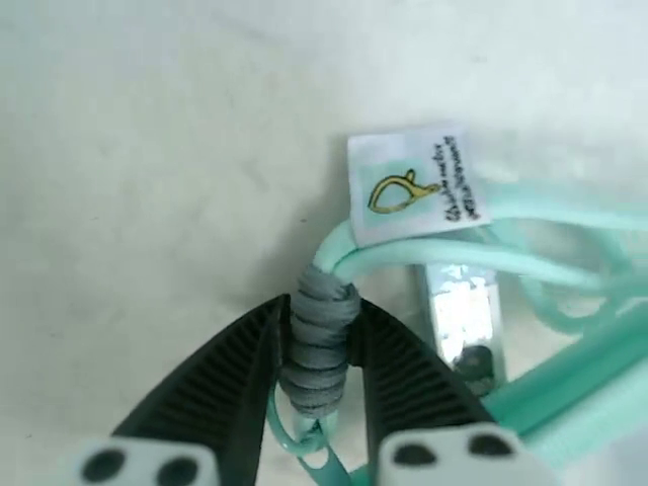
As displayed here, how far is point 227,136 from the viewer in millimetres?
115

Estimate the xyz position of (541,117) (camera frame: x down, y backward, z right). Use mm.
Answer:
(-31, -115, 52)

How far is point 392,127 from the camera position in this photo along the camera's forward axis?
0.117m

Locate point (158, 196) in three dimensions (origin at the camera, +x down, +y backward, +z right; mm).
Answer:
(-12, -120, -46)

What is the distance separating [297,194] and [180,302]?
45 millimetres

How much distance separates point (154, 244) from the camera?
0.406ft

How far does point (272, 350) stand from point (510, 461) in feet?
0.206

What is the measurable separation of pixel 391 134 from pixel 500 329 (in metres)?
0.067

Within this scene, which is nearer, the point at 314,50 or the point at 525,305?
the point at 314,50

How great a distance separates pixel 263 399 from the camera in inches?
4.27

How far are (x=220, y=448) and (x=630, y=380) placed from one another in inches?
3.91

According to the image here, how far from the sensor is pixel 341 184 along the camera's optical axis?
122 millimetres

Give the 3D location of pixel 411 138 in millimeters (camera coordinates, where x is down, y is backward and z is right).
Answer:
(-27, -119, 20)

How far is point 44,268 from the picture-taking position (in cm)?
12.6

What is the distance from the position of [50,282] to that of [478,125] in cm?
12.3

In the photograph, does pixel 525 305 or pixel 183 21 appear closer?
pixel 183 21

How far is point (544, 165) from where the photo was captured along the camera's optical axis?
0.120 metres

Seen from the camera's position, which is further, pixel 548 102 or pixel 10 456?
pixel 10 456

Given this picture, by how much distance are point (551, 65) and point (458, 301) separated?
66mm

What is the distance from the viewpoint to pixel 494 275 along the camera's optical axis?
13.7 cm

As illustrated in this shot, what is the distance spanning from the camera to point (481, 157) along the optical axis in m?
0.119
